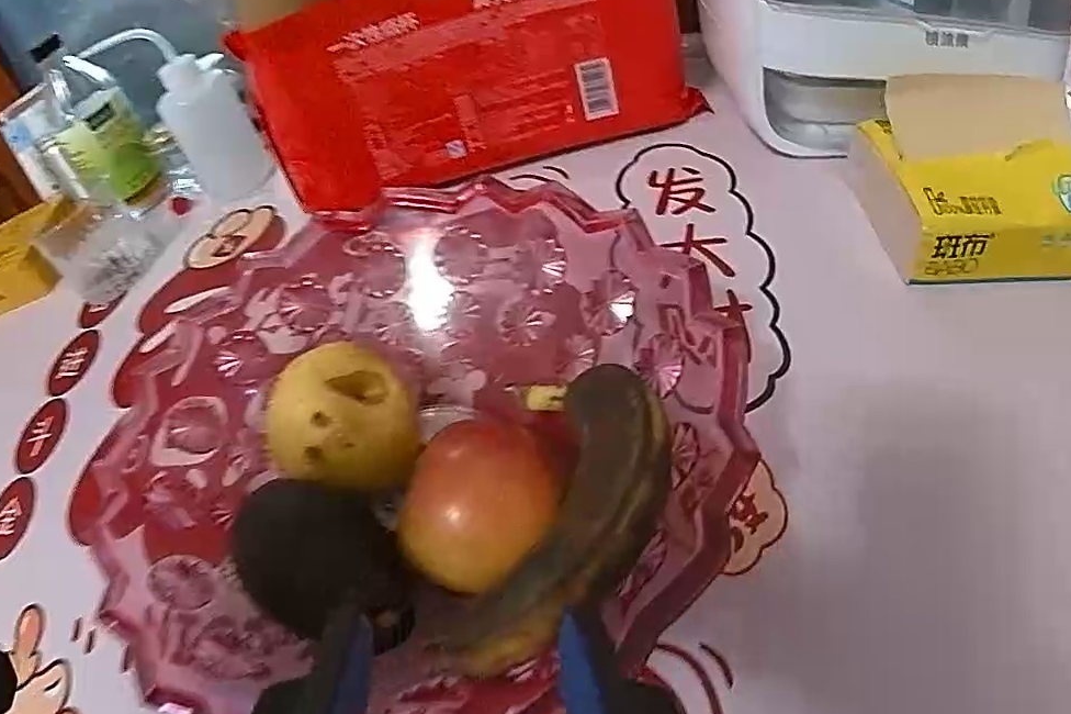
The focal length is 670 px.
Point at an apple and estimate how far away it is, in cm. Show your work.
Location: (482, 495)
Edges: (415, 566), (535, 437)
Size in the image = √((535 - 415)² + (566 - 437)²) = 176 px
Actual size ≈ 6.3 cm
Distance = focal length × actual size / size in the image = 670 × 6.3 / 176 = 24.0 cm
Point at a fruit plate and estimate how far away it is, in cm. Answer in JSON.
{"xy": [488, 288], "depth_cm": 32.4}
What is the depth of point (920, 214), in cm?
26.3
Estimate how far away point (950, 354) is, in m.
0.270
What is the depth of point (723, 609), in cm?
24.3
